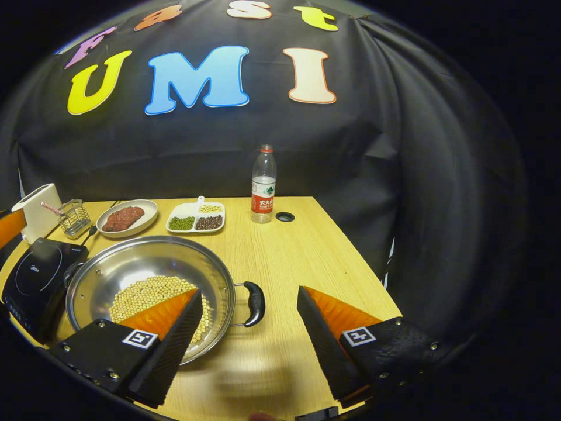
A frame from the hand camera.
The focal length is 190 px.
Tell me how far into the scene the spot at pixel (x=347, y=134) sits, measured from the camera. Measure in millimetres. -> The spot at pixel (x=347, y=134) sits 572 mm from the camera.
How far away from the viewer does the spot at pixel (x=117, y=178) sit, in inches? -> The camera is separated from the spot at pixel (x=117, y=178) by 19.7 in.
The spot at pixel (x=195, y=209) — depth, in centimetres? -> The camera is separated from the spot at pixel (x=195, y=209) by 51.0 cm.
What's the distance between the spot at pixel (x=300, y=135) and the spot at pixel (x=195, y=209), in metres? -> The spot at pixel (x=300, y=135) and the spot at pixel (x=195, y=209) sit about 0.424 m from each other.
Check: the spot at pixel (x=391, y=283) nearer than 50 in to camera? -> Yes.
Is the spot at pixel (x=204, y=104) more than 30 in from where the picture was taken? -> No.
